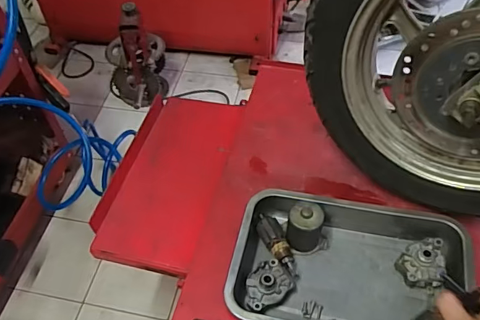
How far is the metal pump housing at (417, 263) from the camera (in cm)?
61.8
